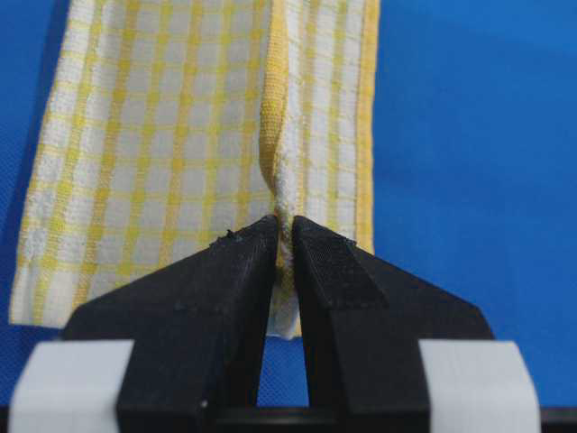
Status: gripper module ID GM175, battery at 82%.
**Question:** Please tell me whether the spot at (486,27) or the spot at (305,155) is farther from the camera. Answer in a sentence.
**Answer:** Of the spot at (486,27) and the spot at (305,155), the one sitting further away is the spot at (486,27).

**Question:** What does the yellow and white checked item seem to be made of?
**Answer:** It seems to be made of woven fabric.

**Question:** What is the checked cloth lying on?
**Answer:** A blue surface

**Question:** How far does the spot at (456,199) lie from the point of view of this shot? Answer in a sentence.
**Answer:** The estimated depth of the spot at (456,199) from the camera is 0.260 m.

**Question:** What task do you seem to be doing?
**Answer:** Folding or picking up a cloth

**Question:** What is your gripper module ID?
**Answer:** GM175

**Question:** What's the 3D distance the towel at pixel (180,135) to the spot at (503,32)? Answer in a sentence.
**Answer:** The real-world distance between the towel at pixel (180,135) and the spot at (503,32) is approximately 0.179 m.

